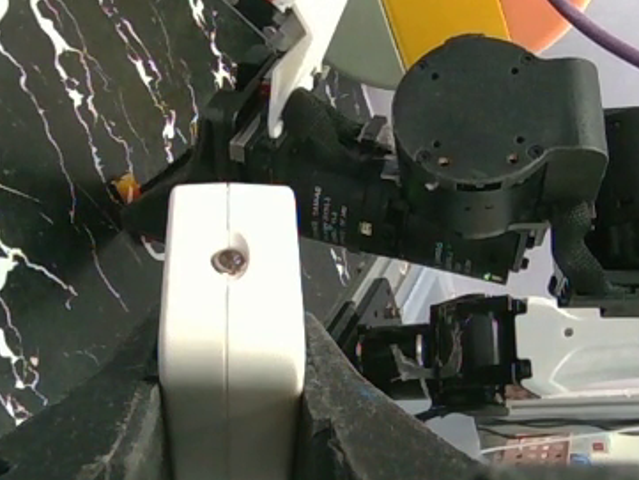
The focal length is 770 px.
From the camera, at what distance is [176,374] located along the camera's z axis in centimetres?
10.6

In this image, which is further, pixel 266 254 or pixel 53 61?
pixel 53 61

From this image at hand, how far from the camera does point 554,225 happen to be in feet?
1.020

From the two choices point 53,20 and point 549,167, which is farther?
point 53,20

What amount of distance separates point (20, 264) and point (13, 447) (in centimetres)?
28.9

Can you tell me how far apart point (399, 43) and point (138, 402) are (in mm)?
523

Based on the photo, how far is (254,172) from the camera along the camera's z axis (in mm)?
328

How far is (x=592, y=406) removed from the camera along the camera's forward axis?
35.88 inches

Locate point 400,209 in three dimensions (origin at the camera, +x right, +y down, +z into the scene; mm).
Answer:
(34, -13, 331)

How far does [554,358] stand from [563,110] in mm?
337

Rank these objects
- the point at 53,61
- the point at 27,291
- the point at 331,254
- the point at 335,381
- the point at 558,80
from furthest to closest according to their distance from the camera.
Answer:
the point at 331,254
the point at 53,61
the point at 27,291
the point at 558,80
the point at 335,381

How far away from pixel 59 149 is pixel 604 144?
25.7 cm

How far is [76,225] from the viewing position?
1.269 feet

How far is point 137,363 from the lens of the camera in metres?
0.110

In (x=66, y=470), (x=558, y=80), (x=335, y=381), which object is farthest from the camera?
(x=558, y=80)

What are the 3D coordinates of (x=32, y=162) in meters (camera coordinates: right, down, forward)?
(-0.142, -0.038, 0.365)

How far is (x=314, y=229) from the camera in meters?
0.346

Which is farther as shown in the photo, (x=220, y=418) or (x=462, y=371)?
(x=462, y=371)

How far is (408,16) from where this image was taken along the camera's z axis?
1.867 ft

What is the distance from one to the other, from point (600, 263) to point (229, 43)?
13.13 inches

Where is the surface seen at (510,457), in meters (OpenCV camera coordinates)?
(0.234, 0.269, 0.978)

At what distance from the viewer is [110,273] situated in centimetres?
40.4

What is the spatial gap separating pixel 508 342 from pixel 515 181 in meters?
0.329
